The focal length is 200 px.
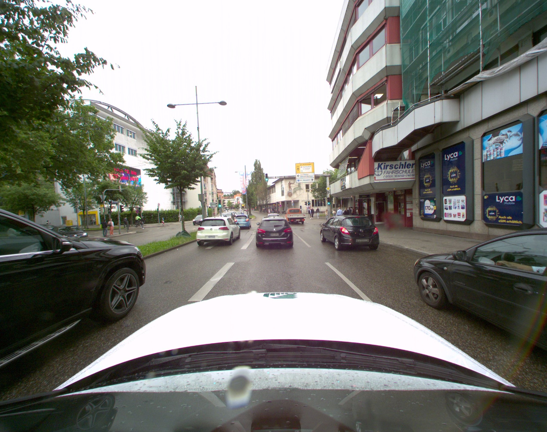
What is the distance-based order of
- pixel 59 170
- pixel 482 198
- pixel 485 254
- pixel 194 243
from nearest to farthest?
pixel 485 254, pixel 482 198, pixel 194 243, pixel 59 170

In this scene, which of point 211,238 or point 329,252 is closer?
point 329,252

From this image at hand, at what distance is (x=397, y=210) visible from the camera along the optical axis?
16.7 metres

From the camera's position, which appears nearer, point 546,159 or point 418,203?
point 546,159

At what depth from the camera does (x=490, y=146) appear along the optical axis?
8.02 metres

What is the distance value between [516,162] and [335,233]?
21.5 feet

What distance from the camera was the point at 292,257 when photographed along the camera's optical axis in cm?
731

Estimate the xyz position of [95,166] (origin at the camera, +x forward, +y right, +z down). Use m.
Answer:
(21.28, -18.88, -4.96)

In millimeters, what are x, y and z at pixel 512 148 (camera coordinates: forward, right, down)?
(7191, 8277, -2295)

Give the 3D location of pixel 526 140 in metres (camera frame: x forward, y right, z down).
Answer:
(6.80, 8.26, -2.45)

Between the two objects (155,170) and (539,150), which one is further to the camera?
(155,170)

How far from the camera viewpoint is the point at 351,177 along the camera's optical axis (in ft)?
55.2

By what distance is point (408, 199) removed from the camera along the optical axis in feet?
50.0

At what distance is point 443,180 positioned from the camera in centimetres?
1055

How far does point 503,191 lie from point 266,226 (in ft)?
29.8

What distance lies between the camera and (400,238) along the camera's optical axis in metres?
10.7

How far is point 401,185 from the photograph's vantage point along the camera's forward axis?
13291 millimetres

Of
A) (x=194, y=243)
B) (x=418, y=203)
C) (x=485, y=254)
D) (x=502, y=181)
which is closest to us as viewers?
(x=485, y=254)

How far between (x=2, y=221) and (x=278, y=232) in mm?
7517

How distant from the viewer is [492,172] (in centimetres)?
837

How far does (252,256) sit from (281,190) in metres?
51.5

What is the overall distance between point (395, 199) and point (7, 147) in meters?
19.8

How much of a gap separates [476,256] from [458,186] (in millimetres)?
9133
